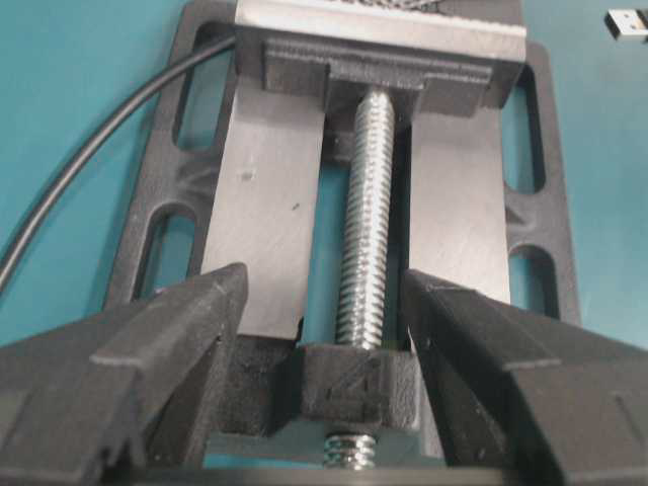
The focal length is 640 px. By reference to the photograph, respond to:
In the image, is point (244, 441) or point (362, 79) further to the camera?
point (362, 79)

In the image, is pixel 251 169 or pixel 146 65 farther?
pixel 146 65

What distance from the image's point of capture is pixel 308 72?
233 millimetres

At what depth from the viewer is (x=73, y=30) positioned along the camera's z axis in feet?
0.944

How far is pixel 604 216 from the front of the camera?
0.885 feet

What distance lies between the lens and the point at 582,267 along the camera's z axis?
10.11 inches

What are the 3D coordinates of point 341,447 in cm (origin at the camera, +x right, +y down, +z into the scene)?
(0.7, 5.3, 16.5)

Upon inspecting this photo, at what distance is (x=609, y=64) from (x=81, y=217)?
0.832ft

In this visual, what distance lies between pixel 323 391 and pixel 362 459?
20 mm

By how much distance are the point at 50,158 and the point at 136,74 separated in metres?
0.054

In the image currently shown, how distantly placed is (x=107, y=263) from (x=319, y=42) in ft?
0.365

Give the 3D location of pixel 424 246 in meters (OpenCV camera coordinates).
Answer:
(0.038, 0.002, 0.218)

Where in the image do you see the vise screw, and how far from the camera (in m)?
(365, 213), 0.204 m

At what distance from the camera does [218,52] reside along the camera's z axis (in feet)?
0.831

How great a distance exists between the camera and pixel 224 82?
0.938 feet

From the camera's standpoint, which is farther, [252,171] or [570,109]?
[570,109]

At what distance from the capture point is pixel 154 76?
0.833 feet

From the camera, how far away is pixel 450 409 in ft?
0.425
